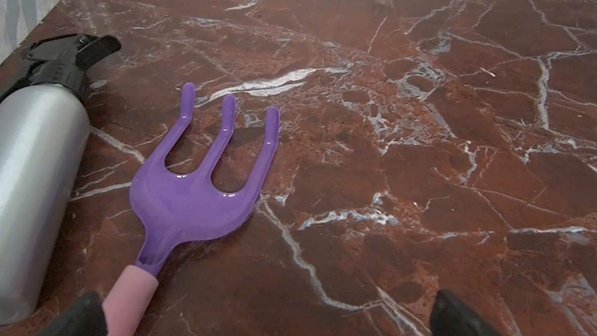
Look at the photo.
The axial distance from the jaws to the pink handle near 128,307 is 0.032m.
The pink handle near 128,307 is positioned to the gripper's left.
